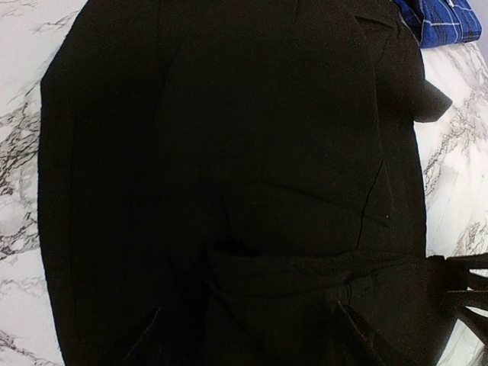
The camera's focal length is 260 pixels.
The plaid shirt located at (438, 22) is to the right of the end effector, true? Yes.
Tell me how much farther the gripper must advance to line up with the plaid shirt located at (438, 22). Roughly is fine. 21 cm.
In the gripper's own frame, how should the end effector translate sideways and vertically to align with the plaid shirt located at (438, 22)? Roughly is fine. Right 23 cm / up 18 cm.
